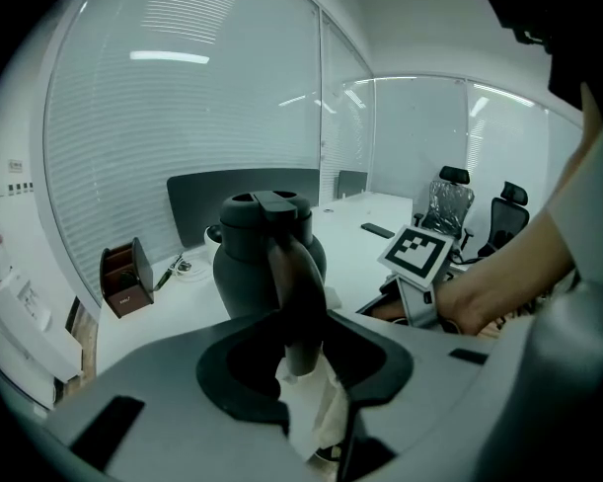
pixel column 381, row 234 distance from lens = 0.590 meters
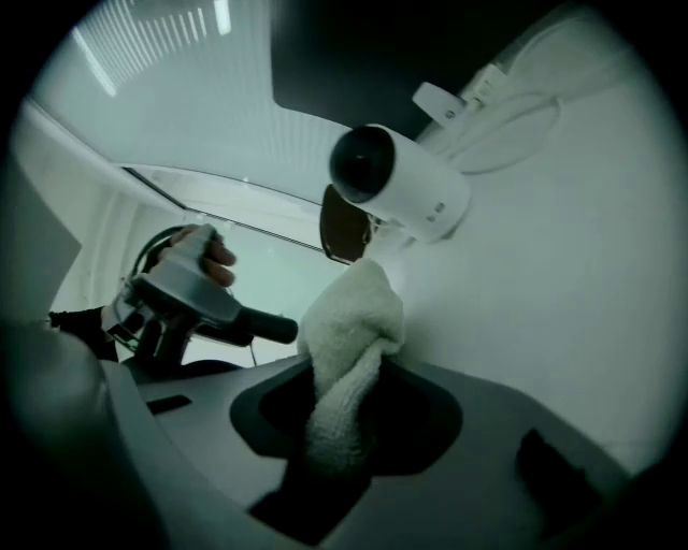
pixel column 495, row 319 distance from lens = 0.066 meters
